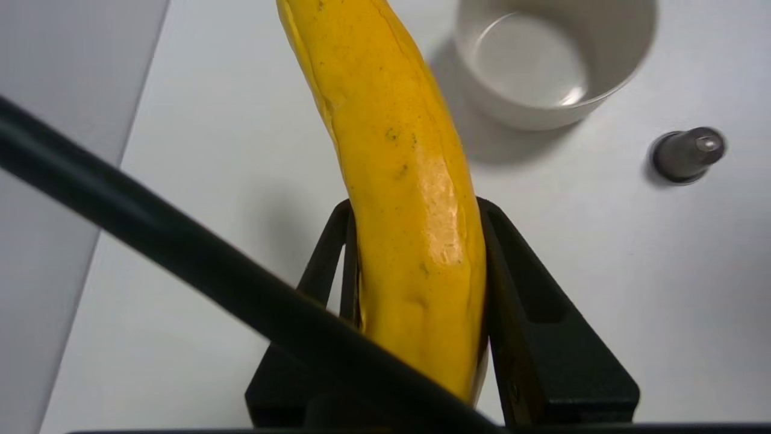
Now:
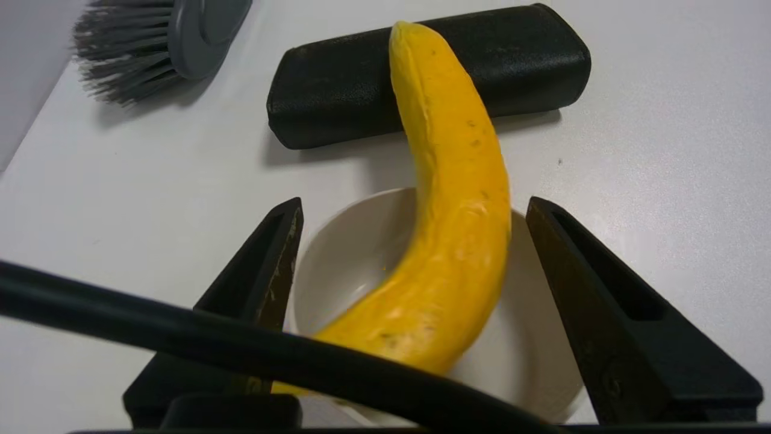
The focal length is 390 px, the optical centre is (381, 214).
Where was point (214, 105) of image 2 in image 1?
out of view
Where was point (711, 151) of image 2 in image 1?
out of view
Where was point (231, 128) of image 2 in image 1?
out of view
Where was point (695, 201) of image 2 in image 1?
out of view
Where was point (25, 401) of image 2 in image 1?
[247, 119]
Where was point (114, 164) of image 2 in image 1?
out of view
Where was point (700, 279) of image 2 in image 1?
out of view
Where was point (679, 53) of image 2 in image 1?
out of view
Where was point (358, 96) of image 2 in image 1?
out of view
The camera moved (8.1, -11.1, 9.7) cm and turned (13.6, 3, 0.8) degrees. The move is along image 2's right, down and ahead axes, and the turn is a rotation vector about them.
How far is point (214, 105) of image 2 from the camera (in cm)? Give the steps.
In image 1: out of view, so can't triangulate
Depth ≈ 29.5 cm
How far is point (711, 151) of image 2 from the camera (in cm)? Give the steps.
In image 1: out of view, so can't triangulate
Depth ≈ 22.1 cm
